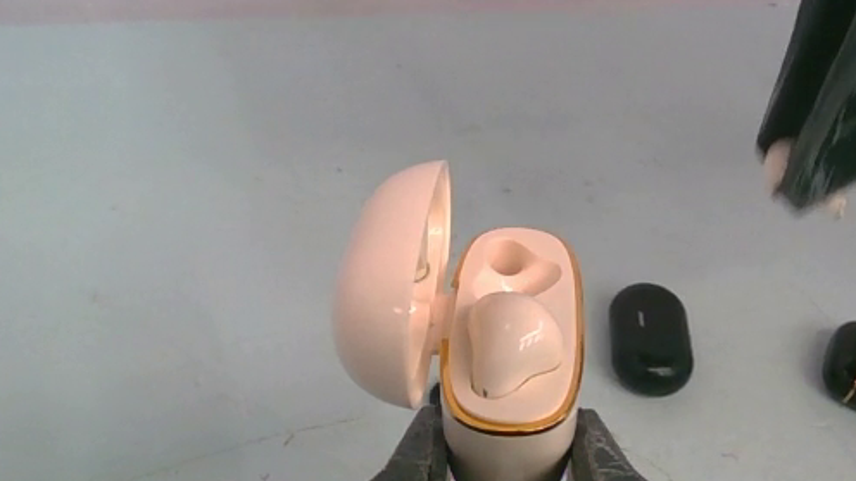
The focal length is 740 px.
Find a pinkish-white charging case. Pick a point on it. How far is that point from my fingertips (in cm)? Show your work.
Where the fingertips would meet: at (519, 424), depth ≈ 14.9 cm
Pinkish-white charging case: at (497, 324), depth ≈ 11.3 cm
Forward = object depth − fingertip depth = 11.3 − 14.9 = -3.6 cm
Right of the fingertips ≈ -0.3 cm
Down from the fingertips ≈ -1.9 cm
Total distance = √(forward² + right² + down²) = √((-3.6)² + (-0.3)² + (-1.9)²) = 4.1 cm
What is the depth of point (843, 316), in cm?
42.0
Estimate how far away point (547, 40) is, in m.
0.611
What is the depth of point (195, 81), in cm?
48.7
